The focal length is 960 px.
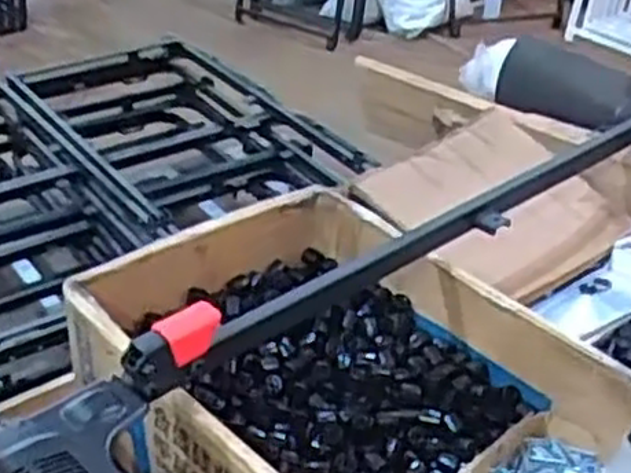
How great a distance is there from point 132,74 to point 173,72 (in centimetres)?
12.1

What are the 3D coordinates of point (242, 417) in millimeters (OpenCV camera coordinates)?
(-73, 180, 939)

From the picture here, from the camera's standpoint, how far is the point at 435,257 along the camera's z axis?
3.232 ft

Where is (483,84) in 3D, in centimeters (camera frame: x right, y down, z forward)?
(26.9, -24.2, 157.3)

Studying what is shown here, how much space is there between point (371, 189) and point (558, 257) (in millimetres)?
239

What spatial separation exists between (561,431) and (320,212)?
0.366m

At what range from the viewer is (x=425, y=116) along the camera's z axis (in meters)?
1.428

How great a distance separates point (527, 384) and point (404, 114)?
1.977 ft

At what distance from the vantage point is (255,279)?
3.589 ft

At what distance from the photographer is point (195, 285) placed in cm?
104.4

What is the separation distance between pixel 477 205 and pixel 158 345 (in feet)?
1.298

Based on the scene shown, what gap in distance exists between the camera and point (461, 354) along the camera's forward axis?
1006 millimetres

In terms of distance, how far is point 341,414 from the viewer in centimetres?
96.0

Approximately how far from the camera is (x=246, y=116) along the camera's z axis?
246.9cm

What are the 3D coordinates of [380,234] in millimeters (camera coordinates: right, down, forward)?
(72, -1, 1070)

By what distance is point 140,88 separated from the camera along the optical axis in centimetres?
280.3

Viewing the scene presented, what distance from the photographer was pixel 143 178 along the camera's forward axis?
267.1cm
